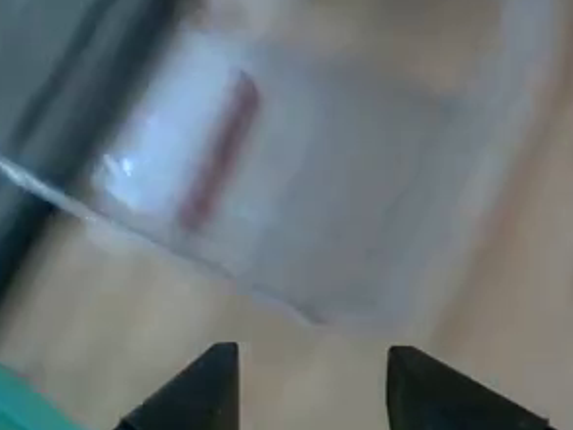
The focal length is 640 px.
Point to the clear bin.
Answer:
(272, 159)

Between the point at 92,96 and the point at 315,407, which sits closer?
the point at 315,407

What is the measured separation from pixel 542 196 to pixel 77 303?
0.246 metres

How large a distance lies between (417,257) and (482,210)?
0.117 ft

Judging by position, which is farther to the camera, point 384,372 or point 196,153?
point 196,153

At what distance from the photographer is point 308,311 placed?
0.986 feet

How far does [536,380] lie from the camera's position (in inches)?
10.09

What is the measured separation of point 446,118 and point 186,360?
17.5 centimetres

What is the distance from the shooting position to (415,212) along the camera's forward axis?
0.989 ft

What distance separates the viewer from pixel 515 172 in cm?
29.3

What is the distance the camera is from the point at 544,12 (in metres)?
0.320

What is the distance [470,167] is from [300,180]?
84 mm

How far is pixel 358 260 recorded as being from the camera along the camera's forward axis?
0.990ft

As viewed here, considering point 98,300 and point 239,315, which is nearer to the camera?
point 239,315

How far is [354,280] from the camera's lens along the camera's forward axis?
299mm

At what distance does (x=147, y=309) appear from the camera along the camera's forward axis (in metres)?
0.331

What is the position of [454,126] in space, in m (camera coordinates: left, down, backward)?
(-0.080, -0.042, -0.312)

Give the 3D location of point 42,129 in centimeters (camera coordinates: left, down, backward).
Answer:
(14.9, -5.1, -38.3)
